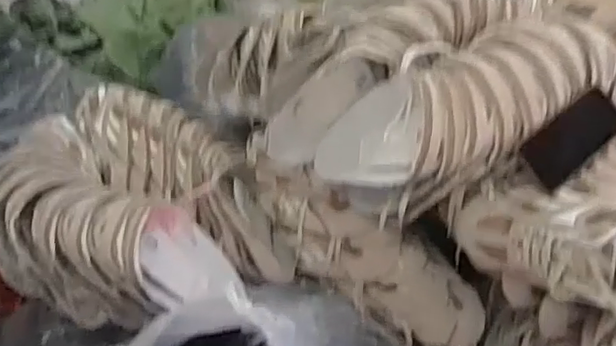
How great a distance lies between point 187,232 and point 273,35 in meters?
0.364

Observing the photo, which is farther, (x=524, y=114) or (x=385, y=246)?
(x=385, y=246)

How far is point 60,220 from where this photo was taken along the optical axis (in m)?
0.900

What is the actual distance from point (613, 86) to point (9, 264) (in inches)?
35.46

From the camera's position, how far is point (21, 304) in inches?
39.79

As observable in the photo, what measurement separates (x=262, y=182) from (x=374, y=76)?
0.251 m

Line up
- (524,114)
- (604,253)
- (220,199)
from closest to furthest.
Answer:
(604,253)
(524,114)
(220,199)

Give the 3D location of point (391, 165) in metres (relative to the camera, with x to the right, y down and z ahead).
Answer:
(0.120, -0.011, 0.898)

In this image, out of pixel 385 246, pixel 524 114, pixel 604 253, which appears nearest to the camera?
pixel 604 253

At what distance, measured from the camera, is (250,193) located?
1.093m

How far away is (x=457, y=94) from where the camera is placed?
803 millimetres

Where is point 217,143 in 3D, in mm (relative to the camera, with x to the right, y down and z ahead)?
(-156, -51, 1079)

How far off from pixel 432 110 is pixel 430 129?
2.5 cm

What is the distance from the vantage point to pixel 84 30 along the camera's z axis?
5.258 feet

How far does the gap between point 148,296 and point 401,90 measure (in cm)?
46.0

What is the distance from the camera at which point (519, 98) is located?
793mm

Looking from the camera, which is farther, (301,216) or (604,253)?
(301,216)

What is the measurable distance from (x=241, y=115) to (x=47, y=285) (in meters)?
0.420

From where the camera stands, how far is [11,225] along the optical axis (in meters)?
0.914

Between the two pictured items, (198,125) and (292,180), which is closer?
(292,180)

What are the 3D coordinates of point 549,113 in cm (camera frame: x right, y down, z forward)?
(31.2, -7.7, 80.7)

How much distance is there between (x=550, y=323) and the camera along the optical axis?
2.851 feet

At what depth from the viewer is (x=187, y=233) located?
1.045m
